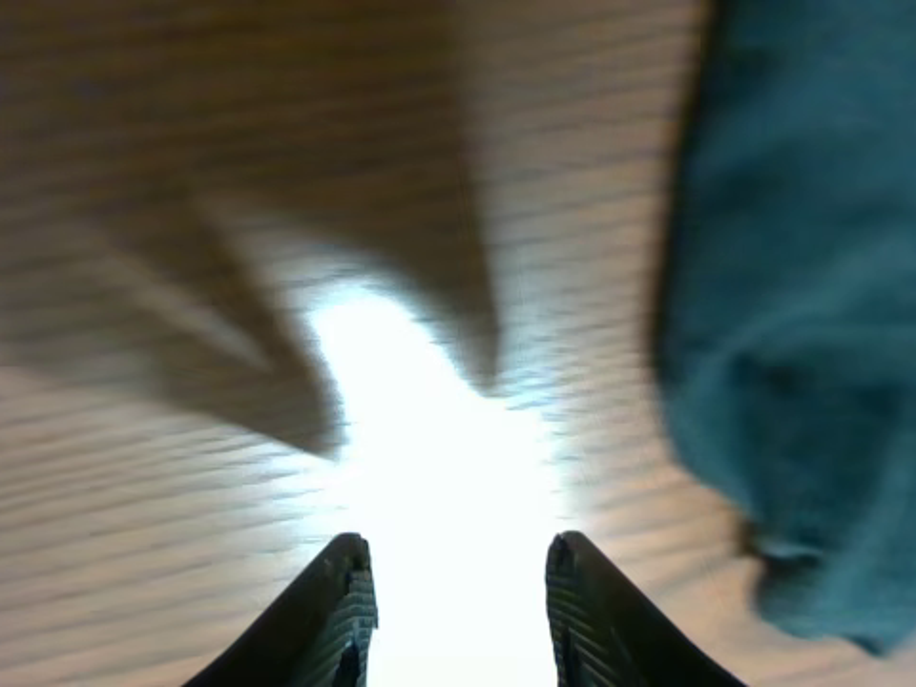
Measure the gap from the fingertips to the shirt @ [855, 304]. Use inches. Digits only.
3.2

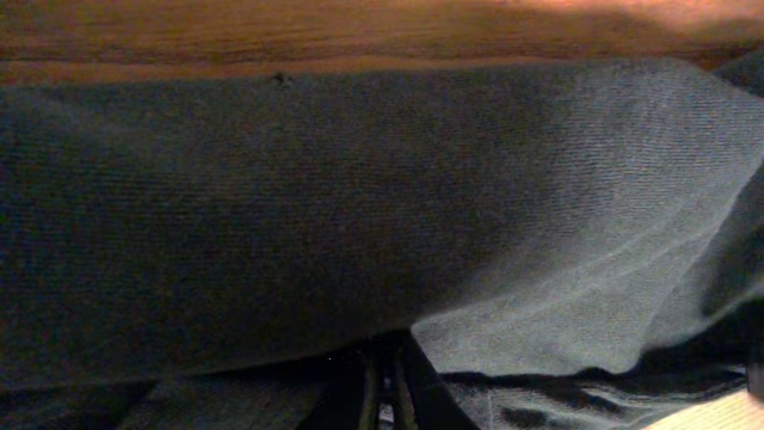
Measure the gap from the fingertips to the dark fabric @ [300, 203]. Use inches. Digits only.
1.8

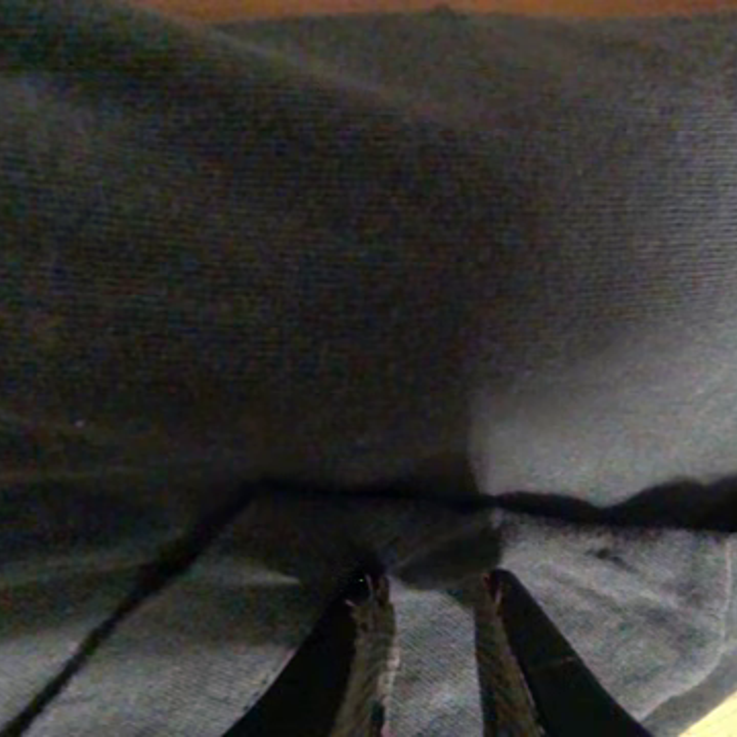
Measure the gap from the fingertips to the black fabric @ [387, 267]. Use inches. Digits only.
2.0

